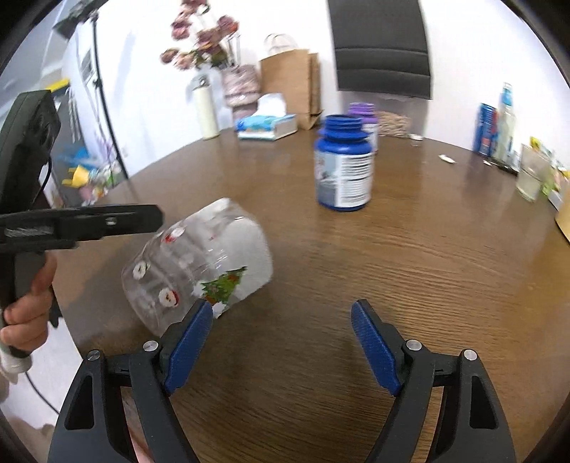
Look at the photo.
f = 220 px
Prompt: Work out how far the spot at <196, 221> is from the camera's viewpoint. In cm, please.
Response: Roughly 13 centimetres

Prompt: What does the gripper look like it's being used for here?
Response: It seems to be reaching toward a white patterned roll-like object, perhaps to pick it up.

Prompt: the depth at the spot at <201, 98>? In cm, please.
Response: Roughly 56 centimetres

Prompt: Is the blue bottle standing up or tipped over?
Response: Standing upright

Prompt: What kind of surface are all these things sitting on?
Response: They are on a brown wood-grain table.

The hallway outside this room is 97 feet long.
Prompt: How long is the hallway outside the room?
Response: 97 feet

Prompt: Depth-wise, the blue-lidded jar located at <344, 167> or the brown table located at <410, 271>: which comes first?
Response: The brown table

